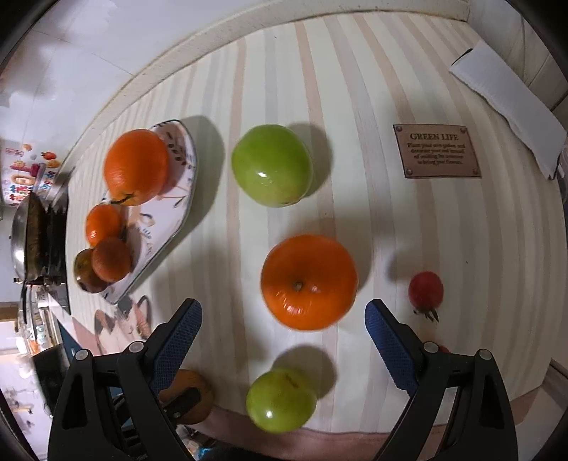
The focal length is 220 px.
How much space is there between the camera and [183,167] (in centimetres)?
20.7

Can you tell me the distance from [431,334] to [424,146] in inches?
5.85

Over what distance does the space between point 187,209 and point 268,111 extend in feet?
0.40

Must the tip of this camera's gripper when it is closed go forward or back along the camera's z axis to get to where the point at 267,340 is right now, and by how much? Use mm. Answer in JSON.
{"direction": "forward", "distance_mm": 48}

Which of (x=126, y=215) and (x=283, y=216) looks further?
(x=126, y=215)

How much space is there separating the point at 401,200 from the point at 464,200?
0.188 ft

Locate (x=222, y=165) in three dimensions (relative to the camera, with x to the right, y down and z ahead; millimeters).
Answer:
(-59, -74, 201)

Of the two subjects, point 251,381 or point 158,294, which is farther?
point 158,294

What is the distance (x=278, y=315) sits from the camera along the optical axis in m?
0.13

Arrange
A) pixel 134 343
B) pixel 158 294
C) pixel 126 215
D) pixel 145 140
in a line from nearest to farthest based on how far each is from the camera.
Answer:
pixel 134 343
pixel 145 140
pixel 158 294
pixel 126 215

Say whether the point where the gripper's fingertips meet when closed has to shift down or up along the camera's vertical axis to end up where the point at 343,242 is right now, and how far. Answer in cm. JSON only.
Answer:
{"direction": "up", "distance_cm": 3.6}

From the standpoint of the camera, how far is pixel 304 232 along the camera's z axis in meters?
0.17

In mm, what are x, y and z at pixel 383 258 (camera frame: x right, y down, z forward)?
(74, 13, 149)

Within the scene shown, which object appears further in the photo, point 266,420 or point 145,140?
point 145,140

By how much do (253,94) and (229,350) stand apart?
26.2 centimetres

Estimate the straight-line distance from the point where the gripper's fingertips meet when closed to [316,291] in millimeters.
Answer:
22

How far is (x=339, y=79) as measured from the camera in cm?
16.4

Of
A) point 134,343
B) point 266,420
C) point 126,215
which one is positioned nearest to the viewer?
point 134,343

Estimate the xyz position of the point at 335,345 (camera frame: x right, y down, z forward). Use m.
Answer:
(0.042, 0.083, 0.157)

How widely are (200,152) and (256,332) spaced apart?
0.19 metres

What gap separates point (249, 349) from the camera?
0.18 m

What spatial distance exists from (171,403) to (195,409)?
3.8cm

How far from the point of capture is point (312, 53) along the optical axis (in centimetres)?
17.4

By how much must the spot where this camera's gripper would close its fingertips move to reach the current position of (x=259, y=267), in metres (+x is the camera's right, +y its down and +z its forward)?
(-0.021, -0.015, 0.053)

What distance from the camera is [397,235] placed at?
0.15m

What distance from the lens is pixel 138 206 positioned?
0.24 metres

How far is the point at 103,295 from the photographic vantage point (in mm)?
240
